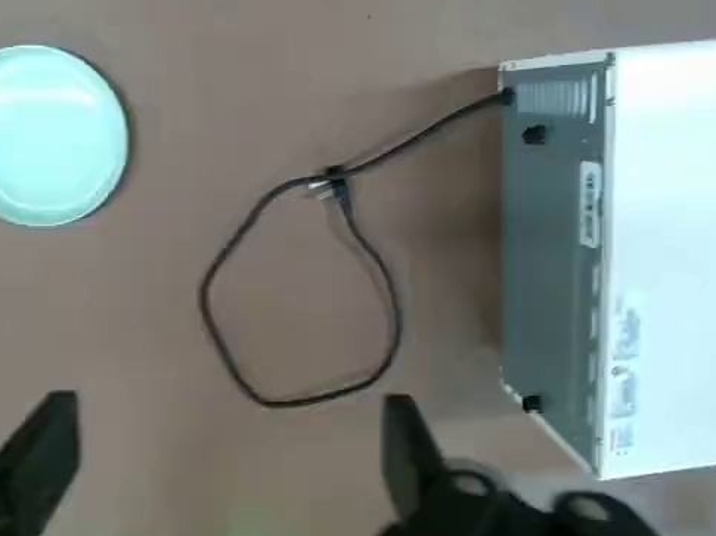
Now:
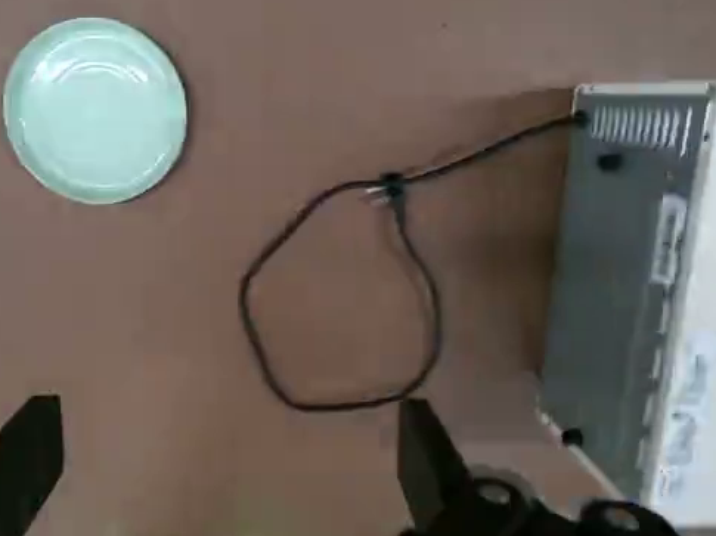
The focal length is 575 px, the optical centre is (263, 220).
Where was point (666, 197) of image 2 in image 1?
[584, 162]
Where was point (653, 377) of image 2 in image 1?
[592, 337]
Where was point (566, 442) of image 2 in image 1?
[527, 408]
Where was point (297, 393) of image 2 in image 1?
[267, 391]
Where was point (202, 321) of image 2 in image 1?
[166, 330]
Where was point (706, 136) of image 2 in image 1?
[609, 100]
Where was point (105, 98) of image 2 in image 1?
[44, 122]
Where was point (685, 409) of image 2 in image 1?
[623, 364]
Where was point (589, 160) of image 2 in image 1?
[518, 134]
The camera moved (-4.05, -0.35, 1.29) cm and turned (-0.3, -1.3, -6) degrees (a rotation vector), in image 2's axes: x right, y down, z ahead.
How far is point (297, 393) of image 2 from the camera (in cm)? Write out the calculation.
In image 1: (267, 391)
Lens distortion: small
With the camera's turn undone = (267, 391) rotated by (0.3, 1.3, 6) degrees = (262, 388)
Parallax in x = 262 − 297 = -35 px
Pixels from centre = 262 − 263 = -1 px
Depth = (focal length × move right − pixels from centre × move ahead) ÷ parallax = (575 × (-4.05) − (-1) × 1.29) ÷ (-35) = (-2328.75 − (-1.29)) ÷ (-35) = -2327.46 ÷ (-35) = 66.5 cm
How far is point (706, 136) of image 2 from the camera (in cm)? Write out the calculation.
In image 1: (609, 100)
Lens distortion: small
With the camera's turn undone = (609, 100) rotated by (0.3, 1.3, 6) degrees = (638, 133)
Parallax in x = 638 − 706 = -68 px
Pixels from centre = 638 − 263 = 375 px
Depth = (focal length × move right − pixels from centre × move ahead) ÷ parallax = (575 × (-4.05) − 375 × 1.29) ÷ (-68) = (-2328.75 − 483.75) ÷ (-68) = -2812.5 ÷ (-68) = 41.4 cm
